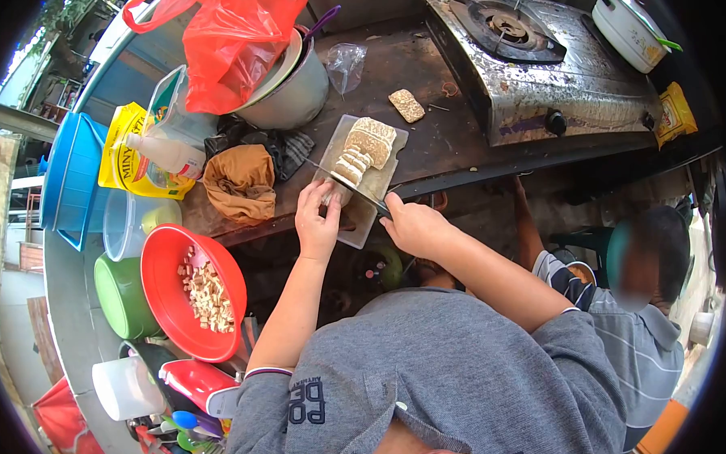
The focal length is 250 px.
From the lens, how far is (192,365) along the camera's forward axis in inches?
16.37

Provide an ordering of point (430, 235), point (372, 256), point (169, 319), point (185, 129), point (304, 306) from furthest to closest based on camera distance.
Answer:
point (372, 256)
point (169, 319)
point (185, 129)
point (304, 306)
point (430, 235)

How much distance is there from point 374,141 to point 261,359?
0.403 m

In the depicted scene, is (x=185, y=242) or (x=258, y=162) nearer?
(x=258, y=162)

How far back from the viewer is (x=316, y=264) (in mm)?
379

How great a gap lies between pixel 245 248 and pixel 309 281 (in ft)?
2.588

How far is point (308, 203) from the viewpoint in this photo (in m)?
0.383

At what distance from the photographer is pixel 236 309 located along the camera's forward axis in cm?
40.5

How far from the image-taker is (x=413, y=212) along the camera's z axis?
1.136ft

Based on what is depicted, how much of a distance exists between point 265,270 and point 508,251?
4.098 ft

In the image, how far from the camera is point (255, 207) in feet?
1.446

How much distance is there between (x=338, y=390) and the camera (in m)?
0.196

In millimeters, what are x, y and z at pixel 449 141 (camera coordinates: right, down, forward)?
(163, -161, 428)

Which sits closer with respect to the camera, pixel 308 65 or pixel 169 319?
pixel 308 65

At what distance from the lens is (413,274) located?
122.4 cm

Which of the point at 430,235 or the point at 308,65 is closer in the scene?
the point at 430,235

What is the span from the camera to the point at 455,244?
0.983 ft

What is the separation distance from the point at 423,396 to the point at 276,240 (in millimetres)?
1100

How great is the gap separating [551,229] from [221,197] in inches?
62.94

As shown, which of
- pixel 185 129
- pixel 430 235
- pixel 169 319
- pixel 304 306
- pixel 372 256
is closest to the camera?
pixel 430 235

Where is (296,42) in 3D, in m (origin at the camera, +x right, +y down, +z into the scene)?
(-0.117, -0.337, 0.348)

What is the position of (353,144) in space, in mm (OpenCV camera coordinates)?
(-16, -150, 437)

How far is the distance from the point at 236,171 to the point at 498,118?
0.477 m
